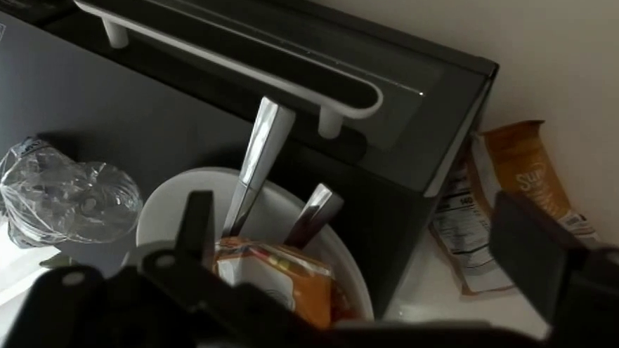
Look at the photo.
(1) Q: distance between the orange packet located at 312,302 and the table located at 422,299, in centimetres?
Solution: 32.4
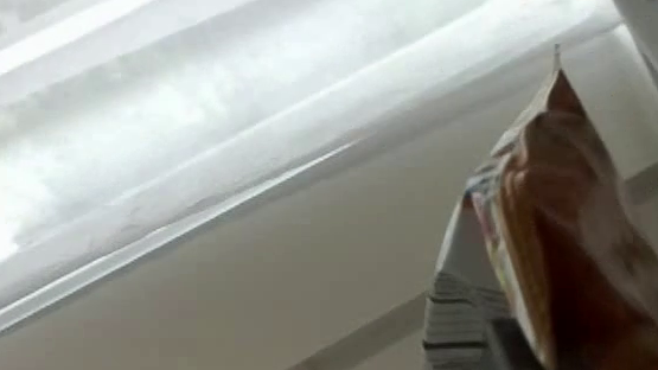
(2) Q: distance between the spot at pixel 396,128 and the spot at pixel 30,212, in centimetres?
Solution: 31.9
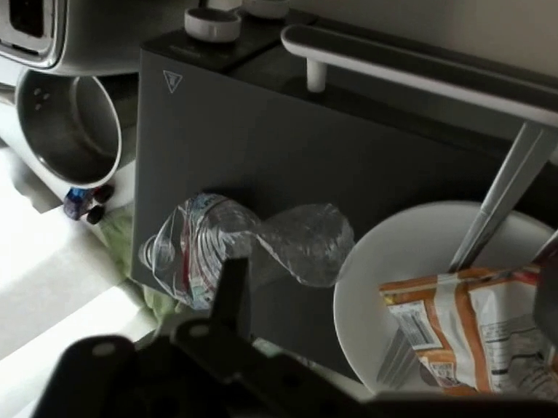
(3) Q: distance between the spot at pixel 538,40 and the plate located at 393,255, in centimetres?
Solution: 25.4
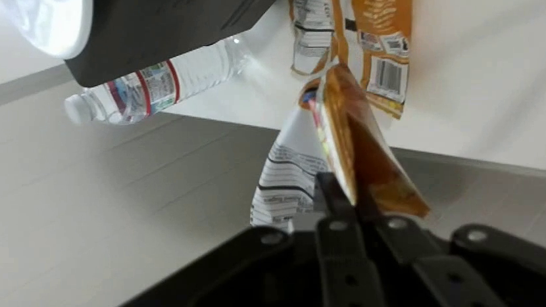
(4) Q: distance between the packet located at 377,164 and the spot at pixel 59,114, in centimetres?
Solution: 83.5
